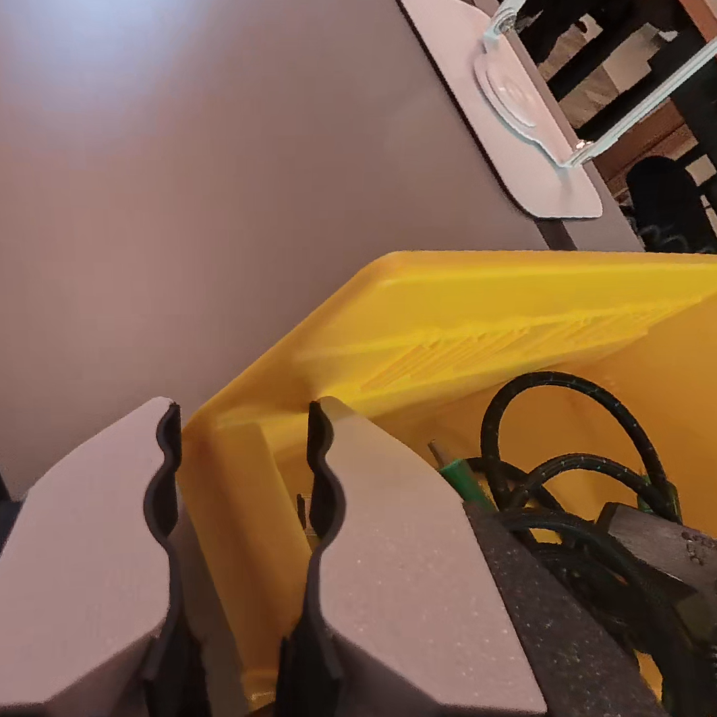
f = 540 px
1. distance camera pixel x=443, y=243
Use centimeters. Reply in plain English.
The z-distance from the camera to pixel x=443, y=243 is 35.0 centimeters.
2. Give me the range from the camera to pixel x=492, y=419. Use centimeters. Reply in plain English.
Pixel x=492, y=419 sits 23.4 centimeters from the camera.
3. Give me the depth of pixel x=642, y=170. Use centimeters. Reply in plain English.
Pixel x=642, y=170 sits 196.7 centimeters from the camera.
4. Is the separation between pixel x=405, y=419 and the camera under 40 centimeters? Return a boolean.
true
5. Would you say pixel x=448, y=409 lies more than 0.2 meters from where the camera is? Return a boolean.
true
